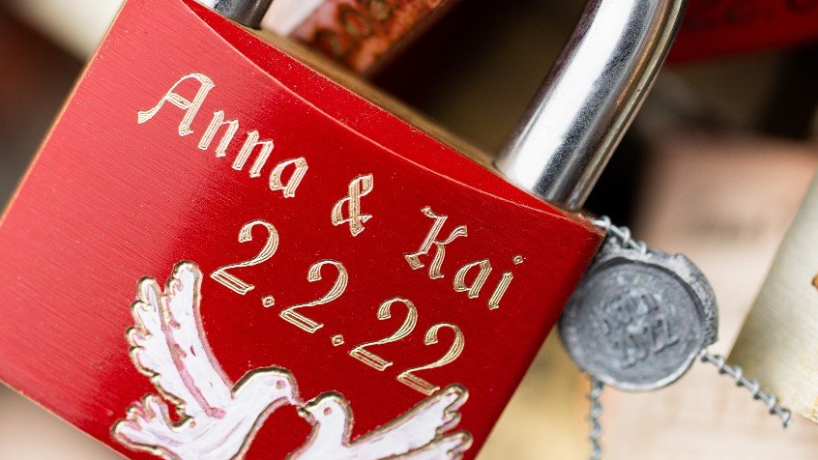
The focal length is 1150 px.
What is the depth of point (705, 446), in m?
0.125
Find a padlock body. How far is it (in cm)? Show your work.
Position in the image: (265, 259)
Endpoints: (27, 175), (527, 359)
Size in the image = √((527 - 27)² + (359 - 175)²) = 533 px
Actual size ≈ 4.4 cm
Depth = focal length × actual size / size in the image = 1150 × 4.4 / 533 = 9.5 cm
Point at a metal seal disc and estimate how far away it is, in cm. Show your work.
Position in the image: (638, 317)
Endpoints: (564, 343), (714, 293)
Size in the image = √((714 - 564)² + (343 - 293)²) = 158 px
Actual size ≈ 1.3 cm
Depth = focal length × actual size / size in the image = 1150 × 1.3 / 158 = 9.5 cm
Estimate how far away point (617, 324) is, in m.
0.097
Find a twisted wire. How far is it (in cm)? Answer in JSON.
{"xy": [595, 429], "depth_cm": 10.3}
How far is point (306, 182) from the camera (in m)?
0.092
